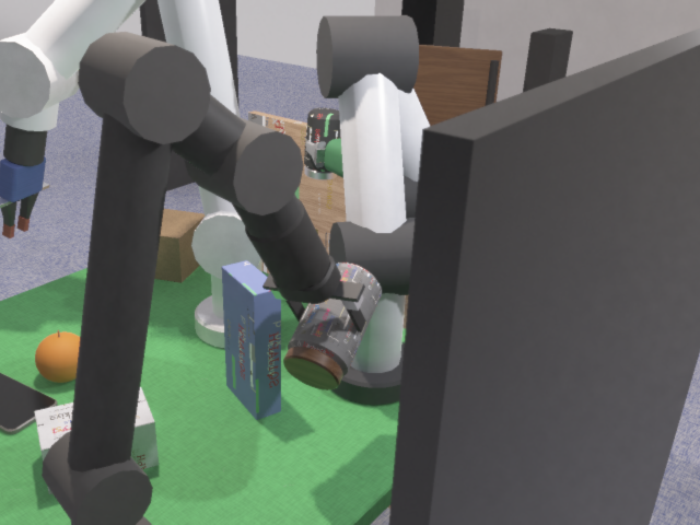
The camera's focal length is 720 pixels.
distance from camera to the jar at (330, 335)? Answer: 768 mm
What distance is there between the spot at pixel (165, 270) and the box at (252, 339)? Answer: 437 mm
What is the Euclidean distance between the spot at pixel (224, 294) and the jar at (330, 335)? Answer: 219 mm
